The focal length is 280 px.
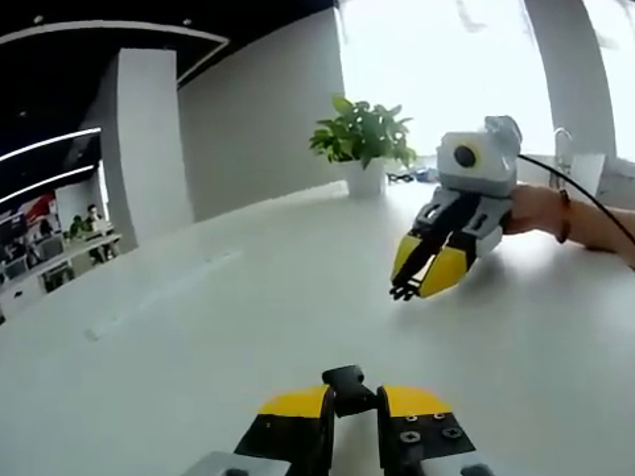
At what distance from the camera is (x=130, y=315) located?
295mm

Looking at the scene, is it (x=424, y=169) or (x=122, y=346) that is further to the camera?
(x=424, y=169)

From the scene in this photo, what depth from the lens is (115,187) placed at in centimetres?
224.6

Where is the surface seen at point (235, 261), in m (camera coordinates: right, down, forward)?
(-0.133, 0.037, 0.439)

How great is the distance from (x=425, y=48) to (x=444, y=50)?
0.526 ft

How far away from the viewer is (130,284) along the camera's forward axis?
42.4cm

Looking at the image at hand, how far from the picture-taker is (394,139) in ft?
2.841

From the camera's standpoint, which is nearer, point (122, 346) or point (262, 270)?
point (122, 346)

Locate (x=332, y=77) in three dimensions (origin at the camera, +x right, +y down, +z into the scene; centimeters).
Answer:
(9.6, -148.6, 227.6)

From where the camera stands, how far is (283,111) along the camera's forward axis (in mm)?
2580

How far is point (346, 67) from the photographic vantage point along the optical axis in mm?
2206

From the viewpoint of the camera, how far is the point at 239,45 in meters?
2.572

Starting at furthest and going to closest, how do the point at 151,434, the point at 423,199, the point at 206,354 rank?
the point at 423,199 → the point at 206,354 → the point at 151,434

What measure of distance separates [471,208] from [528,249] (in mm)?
120

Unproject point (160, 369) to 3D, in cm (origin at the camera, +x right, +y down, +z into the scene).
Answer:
(-13.3, 10.5, 18.6)

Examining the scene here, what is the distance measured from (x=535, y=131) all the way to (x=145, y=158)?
3412mm

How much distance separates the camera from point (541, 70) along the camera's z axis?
1.356m

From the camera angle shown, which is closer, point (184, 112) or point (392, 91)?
point (392, 91)

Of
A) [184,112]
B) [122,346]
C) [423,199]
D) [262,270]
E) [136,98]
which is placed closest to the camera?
[122,346]

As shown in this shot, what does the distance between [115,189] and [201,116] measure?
1.407m

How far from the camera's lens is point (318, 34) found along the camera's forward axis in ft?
7.208

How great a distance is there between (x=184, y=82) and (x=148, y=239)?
7.119 ft

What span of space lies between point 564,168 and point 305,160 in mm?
2193
